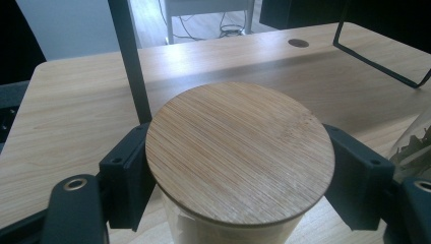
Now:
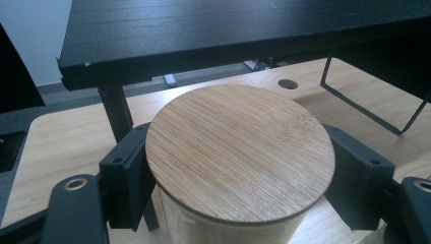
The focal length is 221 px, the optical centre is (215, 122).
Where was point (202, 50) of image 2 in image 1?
out of view
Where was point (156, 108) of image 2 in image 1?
[161, 58]
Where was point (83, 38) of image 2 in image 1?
out of view
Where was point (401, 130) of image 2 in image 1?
[418, 83]
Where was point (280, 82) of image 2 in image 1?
[290, 41]
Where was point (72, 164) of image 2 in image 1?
[75, 101]
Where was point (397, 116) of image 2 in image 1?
[415, 72]
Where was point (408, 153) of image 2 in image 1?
[425, 103]
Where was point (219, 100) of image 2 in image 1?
moved
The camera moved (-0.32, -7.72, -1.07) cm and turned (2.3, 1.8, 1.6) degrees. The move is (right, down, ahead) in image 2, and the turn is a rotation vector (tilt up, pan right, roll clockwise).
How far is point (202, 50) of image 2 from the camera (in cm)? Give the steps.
In image 1: out of view, so can't triangulate
Depth ≈ 14.8 cm
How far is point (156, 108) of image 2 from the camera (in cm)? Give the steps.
In image 1: (161, 58)
Lens distortion: small
Without the rotation = (161, 58) rotated by (-2.3, -1.8, -1.6) degrees = (153, 69)
Shift in y = 69 - 108 = -39 px
Pixels from centre = 69 - 122 = -53 px
Depth = (focal length * move down - pixels from centre * move ahead) / shift = (221 * (-7.72) - (-53) * (-1.07)) / (-39) = (-1706.12 - 56.71) / (-39) = -1762.83 / (-39) = 45.2 cm
